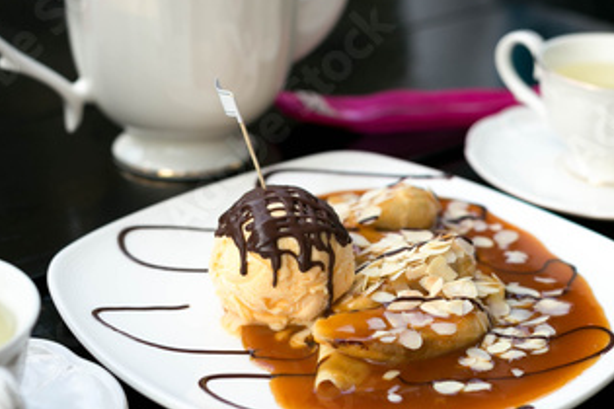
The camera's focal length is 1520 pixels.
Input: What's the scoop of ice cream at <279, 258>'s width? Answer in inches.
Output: My estimate is 2.3 inches.
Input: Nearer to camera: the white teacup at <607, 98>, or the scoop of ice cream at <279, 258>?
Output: The scoop of ice cream is nearer the lens.
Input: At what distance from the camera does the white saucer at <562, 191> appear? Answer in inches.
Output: 31.0 inches or so.
